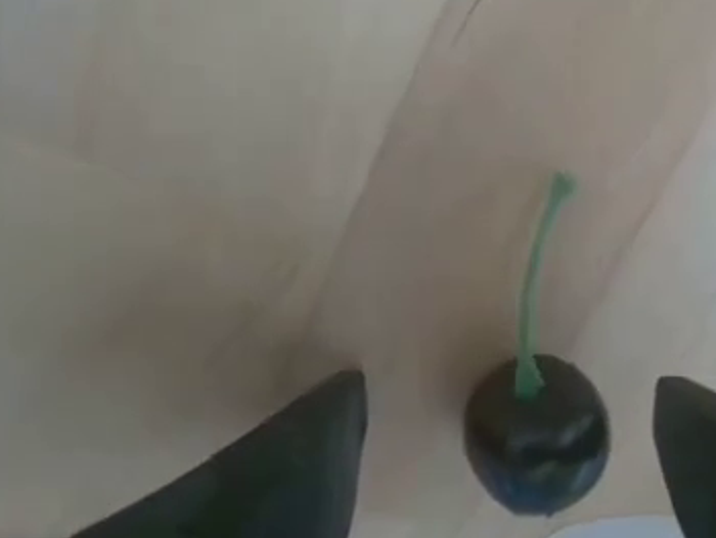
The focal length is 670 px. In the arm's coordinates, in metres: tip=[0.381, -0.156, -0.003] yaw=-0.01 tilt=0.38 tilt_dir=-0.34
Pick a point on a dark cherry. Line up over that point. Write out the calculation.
Dark cherry: pixel (534, 434)
Going straight down, the gripper lands at: (497, 411)
Gap right in the picture ≈ 0.003 m
Gap up in the picture ≈ 0.000 m
Picture right, in the arm's axes = (cos(yaw), sin(yaw)) = (cos(-0.01), sin(-0.01)) = (1.000, -0.010)
Picture up, in the arm's axes = (-sin(yaw), cos(yaw)) = (0.010, 1.000)
Move = gap right × picture right + gap up × picture up = 0.003 × (1.000, -0.010) + 0.000 × (0.010, 1.000) = (0.003, 0.000) m
New position = tip + move = (0.381, -0.156) + (0.003, 0.000) = (0.384, -0.156) m
Length of the move = √(0.003² + 0.000²) = 0.003 m
Already lined up (within 0.02 m)? 0.003 < 0.02, so yes
